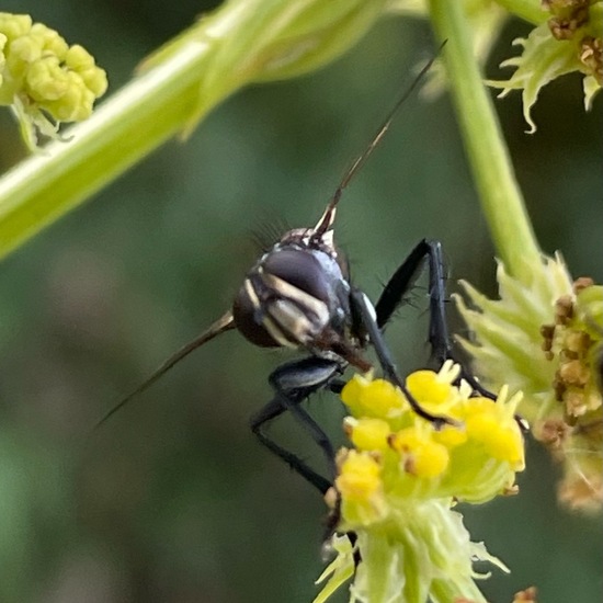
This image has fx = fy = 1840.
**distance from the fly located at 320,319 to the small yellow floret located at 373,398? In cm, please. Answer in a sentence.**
The 3D distance between the fly located at 320,319 and the small yellow floret located at 373,398 comes to 0.3 centimetres.

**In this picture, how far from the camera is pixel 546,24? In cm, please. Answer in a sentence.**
Pixel 546,24 has a depth from the camera of 4.7 centimetres.

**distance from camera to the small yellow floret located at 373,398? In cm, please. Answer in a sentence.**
From the lens, the small yellow floret located at 373,398 is about 4.4 centimetres away.

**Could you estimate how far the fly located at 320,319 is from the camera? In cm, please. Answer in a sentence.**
As far as I can tell, the fly located at 320,319 is 4.7 centimetres from the camera.

